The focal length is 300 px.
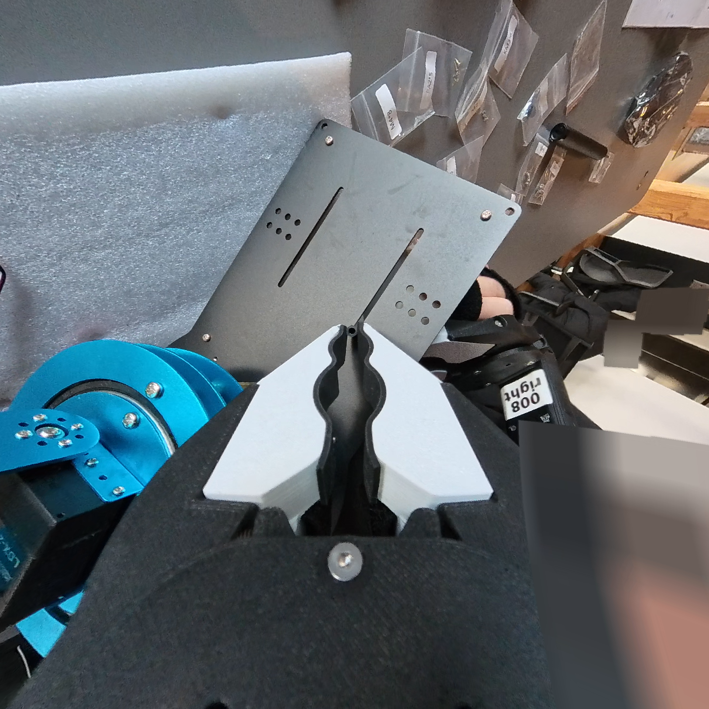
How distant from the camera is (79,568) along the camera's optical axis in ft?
0.316

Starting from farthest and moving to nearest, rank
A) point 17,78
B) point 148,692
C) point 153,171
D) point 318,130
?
point 318,130
point 153,171
point 17,78
point 148,692

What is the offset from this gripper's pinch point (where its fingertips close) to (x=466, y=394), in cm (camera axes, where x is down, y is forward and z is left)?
(5.0, 10.9, -9.9)

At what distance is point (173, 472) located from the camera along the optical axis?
0.069 metres

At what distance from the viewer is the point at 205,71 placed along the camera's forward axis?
139mm

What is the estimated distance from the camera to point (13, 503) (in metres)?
0.084

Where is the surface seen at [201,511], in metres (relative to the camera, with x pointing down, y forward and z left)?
(0.033, 0.062, 0.032)

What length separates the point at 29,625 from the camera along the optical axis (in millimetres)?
112

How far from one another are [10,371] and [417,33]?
0.306m

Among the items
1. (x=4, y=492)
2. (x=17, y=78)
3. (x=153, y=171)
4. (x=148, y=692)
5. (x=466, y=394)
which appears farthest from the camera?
(x=466, y=394)

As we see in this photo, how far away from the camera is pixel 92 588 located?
0.051 metres

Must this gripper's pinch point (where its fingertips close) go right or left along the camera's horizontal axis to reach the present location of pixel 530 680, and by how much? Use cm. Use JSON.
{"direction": "right", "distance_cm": 2.3}

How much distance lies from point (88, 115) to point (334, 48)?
0.131 m

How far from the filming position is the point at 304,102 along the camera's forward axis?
0.170 metres

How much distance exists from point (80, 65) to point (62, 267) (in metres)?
0.084

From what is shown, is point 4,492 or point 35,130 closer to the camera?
point 4,492

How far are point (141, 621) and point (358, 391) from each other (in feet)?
0.395

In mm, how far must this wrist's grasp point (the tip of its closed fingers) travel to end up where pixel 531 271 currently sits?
492

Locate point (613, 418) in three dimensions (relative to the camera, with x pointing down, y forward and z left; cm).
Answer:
(50.3, 233.6, -203.8)

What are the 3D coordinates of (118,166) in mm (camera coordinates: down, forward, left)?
(-87, 138, 109)

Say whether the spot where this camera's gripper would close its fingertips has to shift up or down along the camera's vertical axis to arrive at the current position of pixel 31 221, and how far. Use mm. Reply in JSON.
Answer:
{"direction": "up", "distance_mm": 44}

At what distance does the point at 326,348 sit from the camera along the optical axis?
0.113 metres

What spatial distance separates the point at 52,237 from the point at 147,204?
43 mm

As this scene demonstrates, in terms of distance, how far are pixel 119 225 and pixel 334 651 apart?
190 millimetres

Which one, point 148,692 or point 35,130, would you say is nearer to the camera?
point 148,692

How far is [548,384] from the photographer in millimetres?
217
